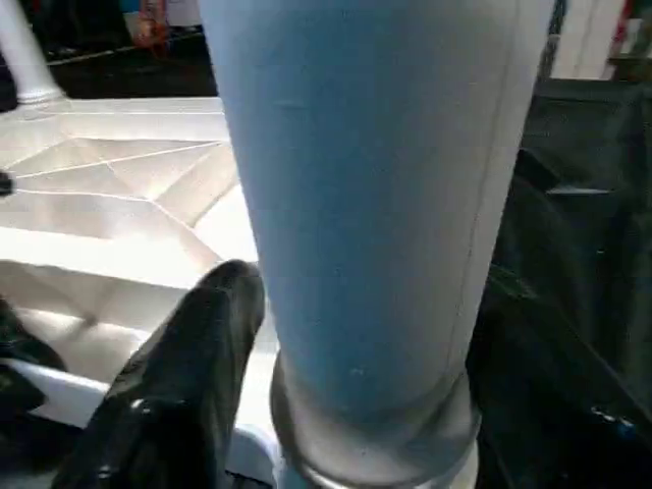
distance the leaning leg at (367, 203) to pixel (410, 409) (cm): 4.3
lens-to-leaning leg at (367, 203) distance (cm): 4.8
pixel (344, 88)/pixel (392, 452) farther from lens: pixel (392, 452)
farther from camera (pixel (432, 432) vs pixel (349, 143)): pixel (432, 432)
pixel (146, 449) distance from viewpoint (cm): 5.2
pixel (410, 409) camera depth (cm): 7.2
